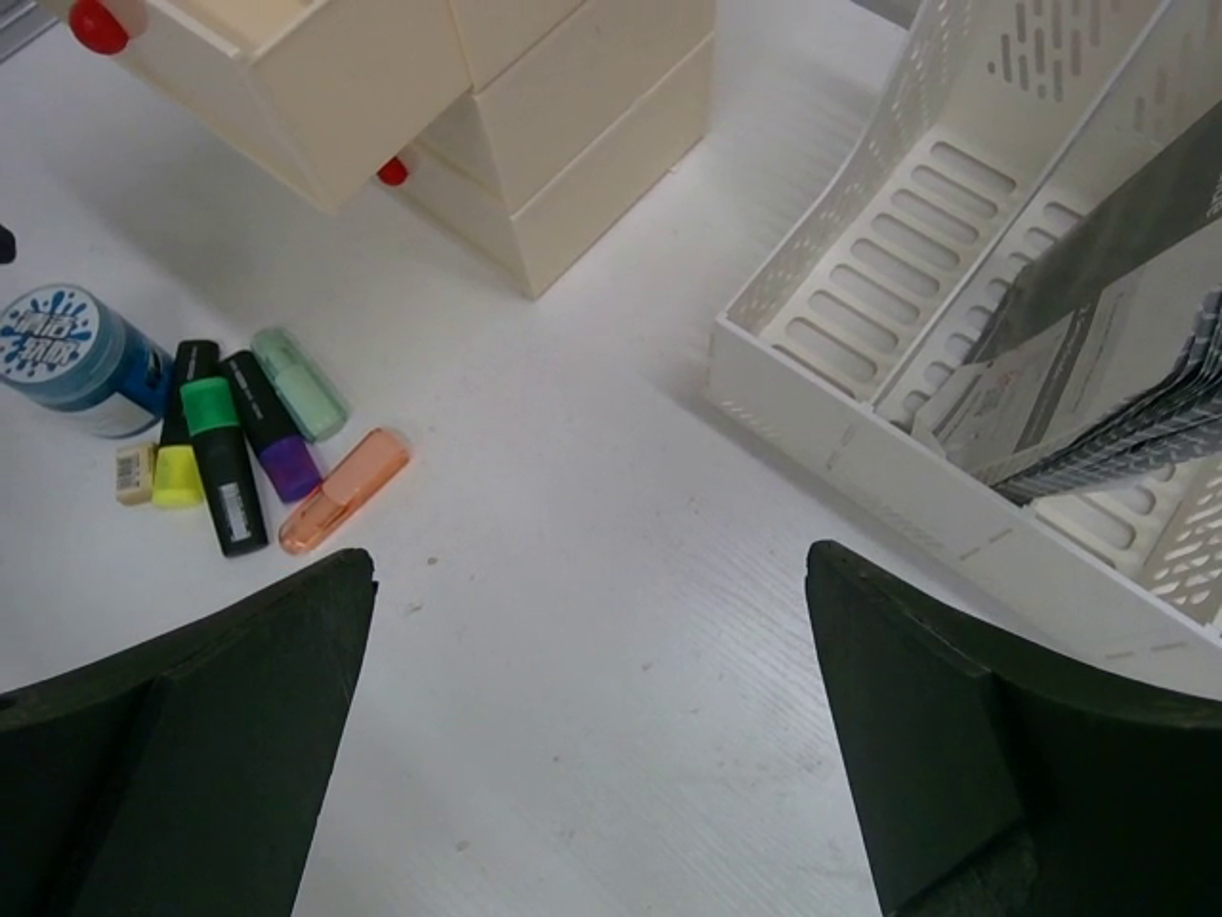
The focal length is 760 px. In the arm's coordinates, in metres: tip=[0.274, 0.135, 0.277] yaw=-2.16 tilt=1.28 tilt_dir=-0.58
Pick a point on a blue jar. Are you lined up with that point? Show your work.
Blue jar: at (73, 354)
Spot straight below the gripper: (625, 700)
Offset right in the image ~ -0.284 m
Offset up in the image ~ 0.168 m
Image right, in the arm's axes = (cos(yaw), sin(yaw)) = (cos(-2.16), sin(-2.16)) = (-0.556, -0.831)
Image up, in the arm's axes = (-sin(yaw), cos(yaw)) = (0.831, -0.556)
Move = offset right * image right + offset up * image up = -0.284 * (-0.556, -0.831) + 0.168 * (0.831, -0.556) = (0.298, 0.143) m
Goal = tip + move = (0.274, 0.135) + (0.298, 0.143) = (0.572, 0.278) m
Length of the move = sqrt(0.298**2 + 0.143**2) = 0.331 m
Lined up (within 0.02 m)? 0.331 >= 0.02, so no
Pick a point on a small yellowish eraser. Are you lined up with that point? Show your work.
Small yellowish eraser: at (134, 459)
Spot straight below the gripper: (625, 700)
Offset right in the image ~ -0.281 m
Offset up in the image ~ 0.134 m
Image right, in the arm's axes = (cos(yaw), sin(yaw)) = (cos(-2.16), sin(-2.16)) = (-0.556, -0.831)
Image up, in the arm's axes = (-sin(yaw), cos(yaw)) = (0.831, -0.556)
Move = offset right * image right + offset up * image up = -0.281 * (-0.556, -0.831) + 0.134 * (0.831, -0.556) = (0.268, 0.159) m
Goal = tip + move = (0.274, 0.135) + (0.268, 0.159) = (0.542, 0.294) m
Length of the move = sqrt(0.268**2 + 0.159**2) = 0.312 m
Lined up (within 0.02 m)? 0.312 >= 0.02, so no
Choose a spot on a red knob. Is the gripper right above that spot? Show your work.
Red knob: at (96, 27)
Spot straight below the gripper: (625, 700)
Offset right in the image ~ -0.191 m
Offset up in the image ~ 0.223 m
Image right, in the arm's axes = (cos(yaw), sin(yaw)) = (cos(-2.16), sin(-2.16)) = (-0.556, -0.831)
Image up, in the arm's axes = (-sin(yaw), cos(yaw)) = (0.831, -0.556)
Move = offset right * image right + offset up * image up = -0.191 * (-0.556, -0.831) + 0.223 * (0.831, -0.556) = (0.292, 0.035) m
Goal = tip + move = (0.274, 0.135) + (0.292, 0.035) = (0.566, 0.170) m
Length of the move = sqrt(0.292**2 + 0.035**2) = 0.294 m
Lined up (within 0.02 m)? 0.294 >= 0.02, so no
